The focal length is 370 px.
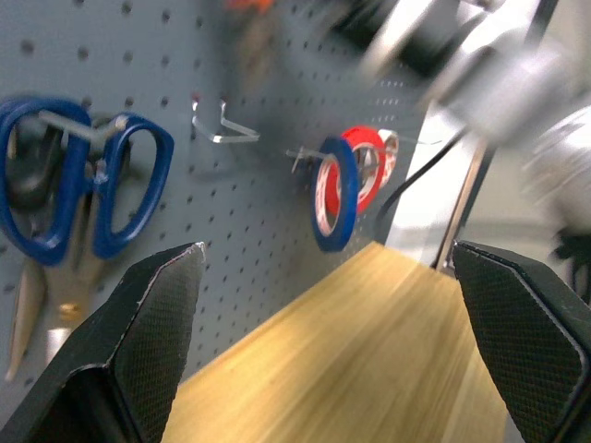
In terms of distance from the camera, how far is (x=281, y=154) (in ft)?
1.143

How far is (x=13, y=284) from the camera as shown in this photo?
0.191 meters

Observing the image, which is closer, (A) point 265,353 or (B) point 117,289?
(B) point 117,289

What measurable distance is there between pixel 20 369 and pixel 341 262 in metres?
0.462

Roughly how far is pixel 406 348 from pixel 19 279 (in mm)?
422

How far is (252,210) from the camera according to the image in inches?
13.68

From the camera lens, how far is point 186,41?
0.728ft

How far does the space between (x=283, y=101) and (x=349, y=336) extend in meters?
0.302

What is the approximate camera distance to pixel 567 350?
0.200 feet

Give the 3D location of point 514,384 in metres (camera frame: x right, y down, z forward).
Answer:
(0.046, 0.033, 0.075)

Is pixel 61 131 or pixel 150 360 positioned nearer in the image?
pixel 150 360

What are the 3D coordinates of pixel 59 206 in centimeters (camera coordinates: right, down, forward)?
(-10.5, -0.8, 16.1)

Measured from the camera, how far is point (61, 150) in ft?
0.530

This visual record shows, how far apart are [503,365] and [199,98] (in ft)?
0.754

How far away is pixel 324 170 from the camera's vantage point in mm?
378

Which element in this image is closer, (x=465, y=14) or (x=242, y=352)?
(x=465, y=14)

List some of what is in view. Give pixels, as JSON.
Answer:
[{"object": "bare wire hook", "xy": [218, 139]}]

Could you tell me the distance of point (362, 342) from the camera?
1.514ft
